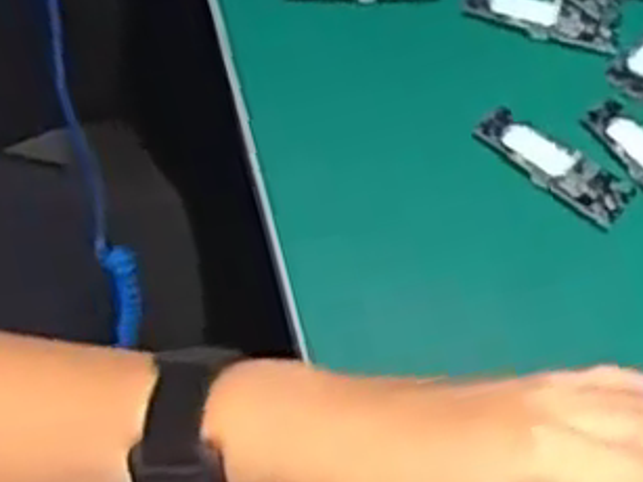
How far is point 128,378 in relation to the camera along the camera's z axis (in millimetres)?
433

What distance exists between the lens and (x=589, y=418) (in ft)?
1.29

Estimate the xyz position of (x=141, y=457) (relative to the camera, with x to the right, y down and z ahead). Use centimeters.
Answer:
(-6.1, 7.4, 42.4)

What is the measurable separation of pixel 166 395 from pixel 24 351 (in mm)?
64

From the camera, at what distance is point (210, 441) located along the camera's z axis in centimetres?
41.7

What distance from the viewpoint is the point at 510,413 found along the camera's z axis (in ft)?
1.30

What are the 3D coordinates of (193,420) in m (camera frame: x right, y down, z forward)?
(-0.043, 0.060, 0.420)

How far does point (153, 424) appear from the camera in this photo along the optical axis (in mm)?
423

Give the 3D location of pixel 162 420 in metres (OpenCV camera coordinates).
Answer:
(-0.054, 0.061, 0.422)

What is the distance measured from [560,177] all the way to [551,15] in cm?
9.3

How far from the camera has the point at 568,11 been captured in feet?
2.01

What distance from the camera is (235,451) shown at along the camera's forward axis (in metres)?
0.42

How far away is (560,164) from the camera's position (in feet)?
1.86

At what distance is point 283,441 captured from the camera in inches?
16.28

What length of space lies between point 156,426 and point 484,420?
111 mm
